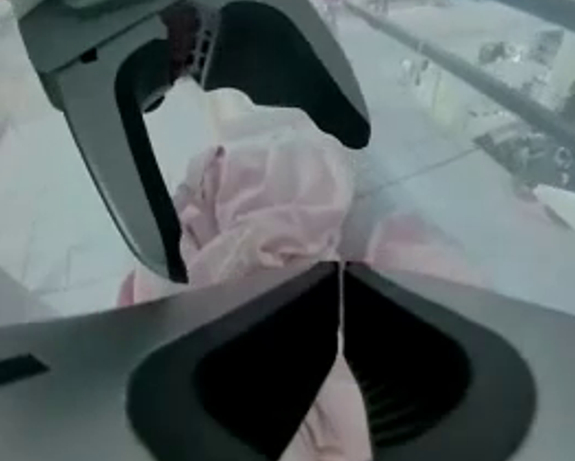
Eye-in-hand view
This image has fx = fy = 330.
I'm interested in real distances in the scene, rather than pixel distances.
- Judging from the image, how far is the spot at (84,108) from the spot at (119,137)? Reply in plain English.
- Just about 1.7 centimetres.
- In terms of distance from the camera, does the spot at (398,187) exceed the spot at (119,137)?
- yes
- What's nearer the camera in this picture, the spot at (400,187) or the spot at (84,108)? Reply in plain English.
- The spot at (84,108), it seems.
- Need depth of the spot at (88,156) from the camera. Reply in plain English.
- It's 11.1 centimetres away.
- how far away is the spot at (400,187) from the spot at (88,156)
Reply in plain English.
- Roughly 36.9 centimetres in a straight line.
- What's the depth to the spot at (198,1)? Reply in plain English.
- Looks like 11.9 centimetres.
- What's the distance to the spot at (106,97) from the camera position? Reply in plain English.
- Approximately 11.0 centimetres.
